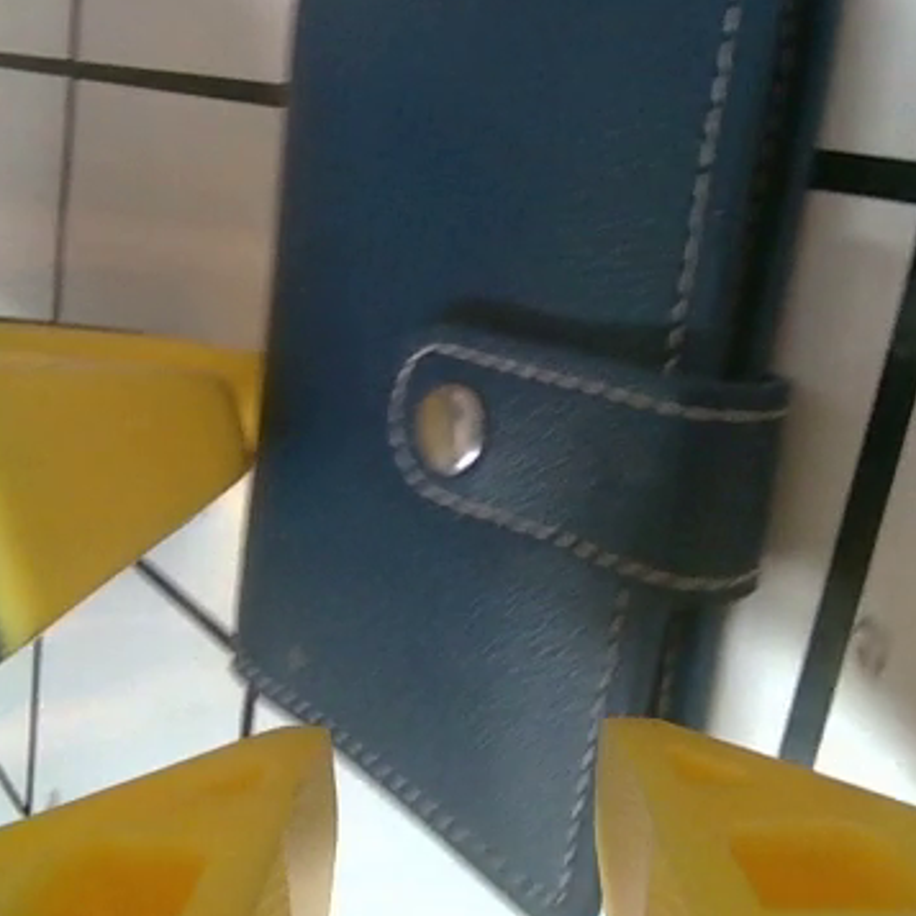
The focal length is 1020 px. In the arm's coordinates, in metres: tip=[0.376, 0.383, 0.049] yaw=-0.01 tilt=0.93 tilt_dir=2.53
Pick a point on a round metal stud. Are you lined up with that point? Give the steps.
Round metal stud: pixel (452, 409)
Where the gripper would land if lowered straight down: (592, 731)
Offset right in the picture ≈ -0.014 m
Offset up in the picture ≈ 0.034 m
Picture right, in the arm's axes = (cos(yaw), sin(yaw)) = (cos(-0.01), sin(-0.01)) = (1.000, -0.010)
Picture up, in the arm's axes = (-sin(yaw), cos(yaw)) = (0.010, 1.000)
Move = offset right × picture right + offset up × picture up = -0.014 × (1.000, -0.010) + 0.034 × (0.010, 1.000) = (-0.014, 0.034) m
Goal = tip + move = (0.376, 0.383) + (-0.014, 0.034) = (0.362, 0.417) m
Length of the move = √((-0.014)² + 0.034²) = 0.037 m
Lined up (within 0.02 m)? 0.037 ≥ 0.02, so no
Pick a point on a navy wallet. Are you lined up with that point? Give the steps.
Navy wallet: pixel (550, 147)
Where the gripper would land if lowered straight down: (592, 731)
Offset right in the picture ≈ -0.003 m
Offset up in the picture ≈ 0.061 m
Picture right, in the arm's axes = (cos(yaw), sin(yaw)) = (cos(-0.01), sin(-0.01)) = (1.000, -0.010)
Picture up, in the arm's axes = (-sin(yaw), cos(yaw)) = (0.010, 1.000)
Move = offset right × picture right + offset up × picture up = -0.003 × (1.000, -0.010) + 0.061 × (0.010, 1.000) = (-0.002, 0.061) m
Goal = tip + move = (0.376, 0.383) + (-0.002, 0.061) = (0.374, 0.444) m
Length of the move = √((-0.002)² + 0.061²) = 0.061 m
Lined up (within 0.02 m)? 0.061 ≥ 0.02, so no
